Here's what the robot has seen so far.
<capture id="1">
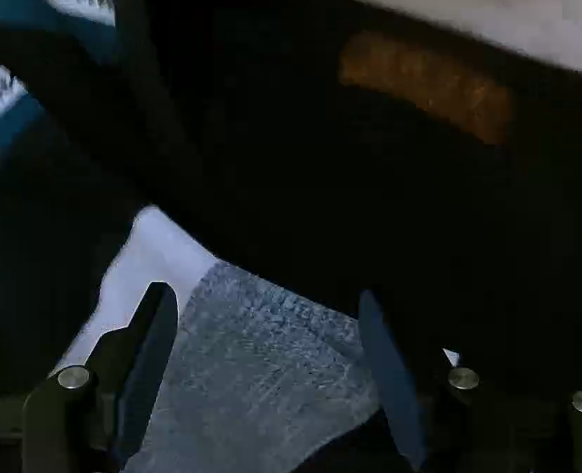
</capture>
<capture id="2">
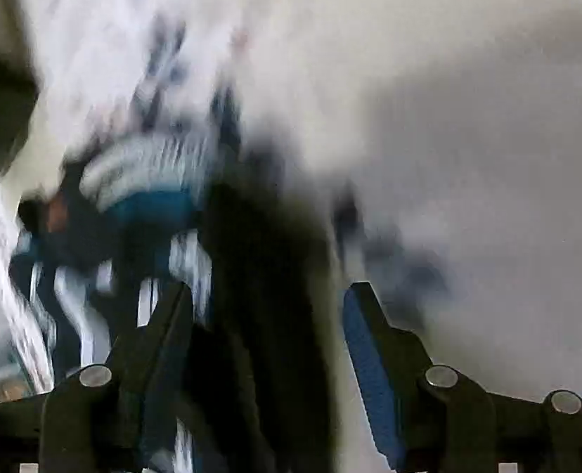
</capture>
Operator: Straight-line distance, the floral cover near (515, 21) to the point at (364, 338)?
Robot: 8.2 cm.
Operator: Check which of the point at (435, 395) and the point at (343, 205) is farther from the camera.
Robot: The point at (343, 205).
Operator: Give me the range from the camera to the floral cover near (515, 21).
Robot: 7.7 cm.
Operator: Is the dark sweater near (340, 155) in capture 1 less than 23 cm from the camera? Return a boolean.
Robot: True
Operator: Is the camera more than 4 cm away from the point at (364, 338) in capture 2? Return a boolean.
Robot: True
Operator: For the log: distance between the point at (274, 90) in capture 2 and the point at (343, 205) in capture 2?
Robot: 4.2 cm.
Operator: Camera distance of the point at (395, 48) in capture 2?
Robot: 10.0 cm.
